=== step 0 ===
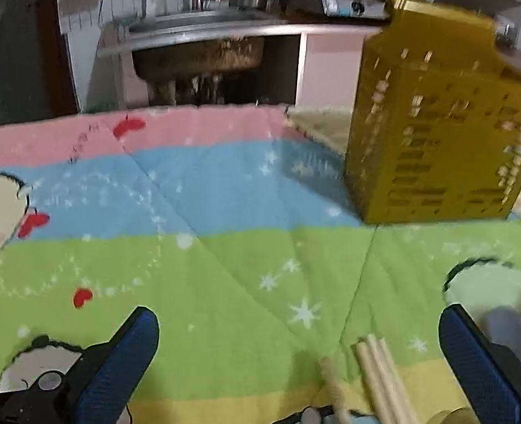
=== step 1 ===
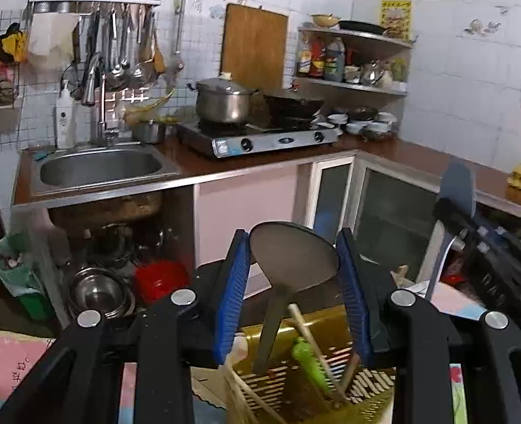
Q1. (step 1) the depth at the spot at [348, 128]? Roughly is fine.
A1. 1885 mm.

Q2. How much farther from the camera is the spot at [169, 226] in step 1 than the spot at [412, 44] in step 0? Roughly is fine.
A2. 1065 mm.

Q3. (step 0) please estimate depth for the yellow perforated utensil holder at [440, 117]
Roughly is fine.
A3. 198 mm.

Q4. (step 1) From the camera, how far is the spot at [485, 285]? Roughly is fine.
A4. 121 mm.

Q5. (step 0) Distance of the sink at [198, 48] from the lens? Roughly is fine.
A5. 935 mm.

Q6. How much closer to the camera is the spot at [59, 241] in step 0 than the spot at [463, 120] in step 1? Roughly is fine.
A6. 1316 mm.

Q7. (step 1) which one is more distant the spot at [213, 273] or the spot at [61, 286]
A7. The spot at [61, 286].

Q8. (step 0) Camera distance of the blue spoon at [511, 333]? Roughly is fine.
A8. 160 mm.

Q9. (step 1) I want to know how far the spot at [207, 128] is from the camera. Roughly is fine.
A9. 1236 mm.

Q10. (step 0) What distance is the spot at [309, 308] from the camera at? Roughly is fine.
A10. 195 mm.

